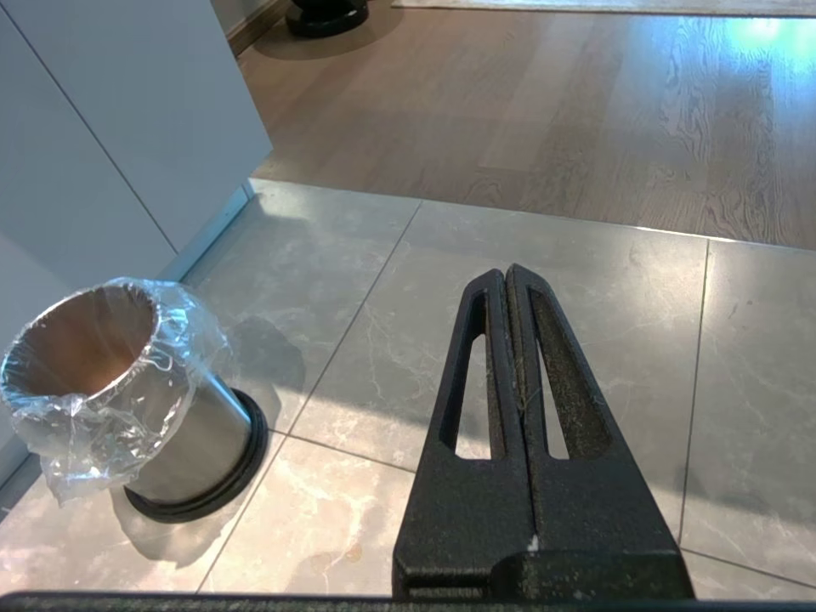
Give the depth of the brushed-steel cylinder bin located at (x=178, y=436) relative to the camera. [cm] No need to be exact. Somewhere near 69 centimetres.
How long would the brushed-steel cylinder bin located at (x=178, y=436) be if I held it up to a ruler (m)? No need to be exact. I'd put the brushed-steel cylinder bin located at (x=178, y=436) at 0.35 metres.
